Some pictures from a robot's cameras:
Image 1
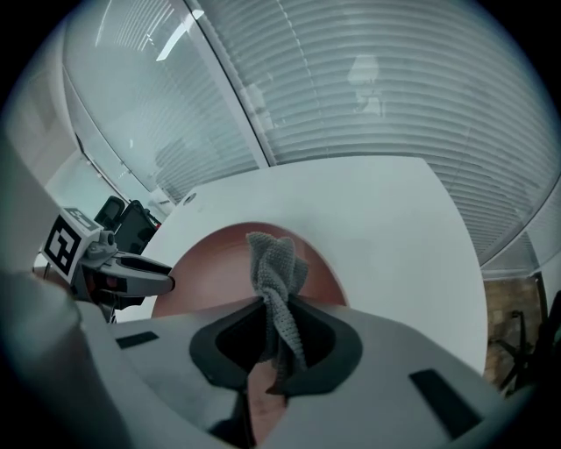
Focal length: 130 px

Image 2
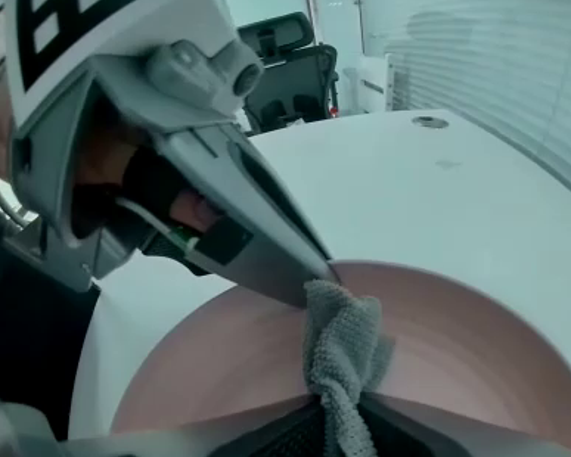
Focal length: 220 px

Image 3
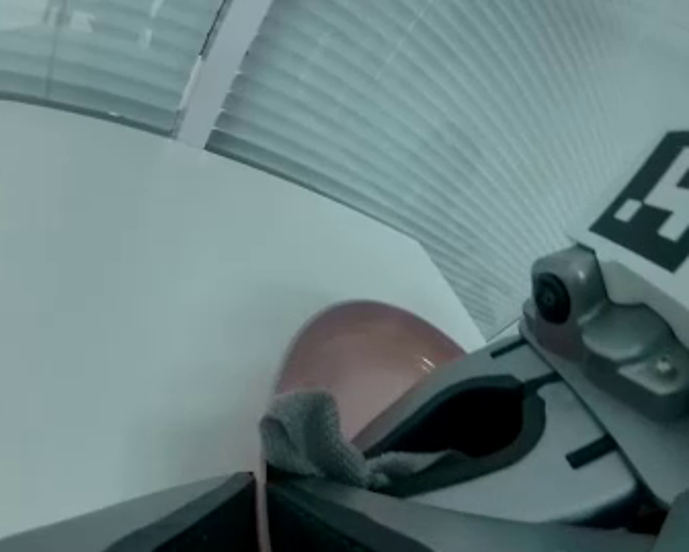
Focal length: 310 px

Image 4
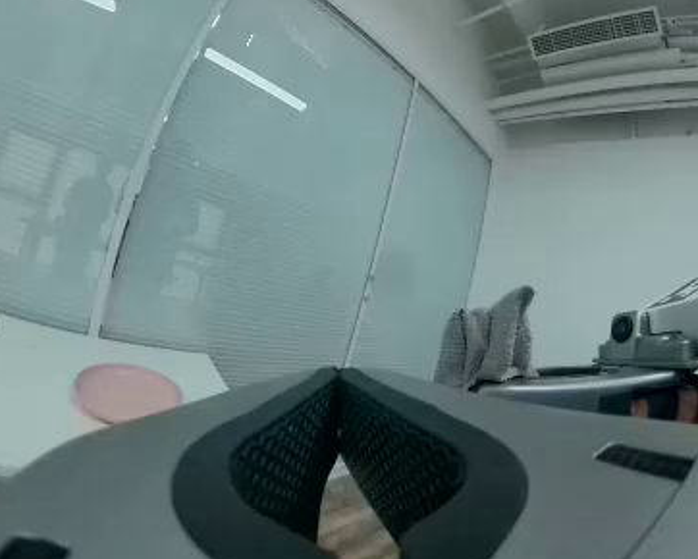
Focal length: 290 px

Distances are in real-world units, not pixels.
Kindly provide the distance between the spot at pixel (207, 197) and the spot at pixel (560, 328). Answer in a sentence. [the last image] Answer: The actual distance between the spot at pixel (207, 197) and the spot at pixel (560, 328) is close to 2.159 meters.
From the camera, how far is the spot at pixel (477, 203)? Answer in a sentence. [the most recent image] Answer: Relative to the camera, the spot at pixel (477, 203) sits at a depth of 2.028 meters.
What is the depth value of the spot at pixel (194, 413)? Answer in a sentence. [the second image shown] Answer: The depth of the spot at pixel (194, 413) is 0.107 meters.
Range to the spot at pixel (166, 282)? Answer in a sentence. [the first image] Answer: The camera sees the spot at pixel (166, 282) at a depth of 0.147 meters.
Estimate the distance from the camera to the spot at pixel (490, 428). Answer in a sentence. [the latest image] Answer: The range from the camera to the spot at pixel (490, 428) is 0.067 meters.
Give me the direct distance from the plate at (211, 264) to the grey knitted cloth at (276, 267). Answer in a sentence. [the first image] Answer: The distance from the plate at (211, 264) to the grey knitted cloth at (276, 267) is 0.130 meters.
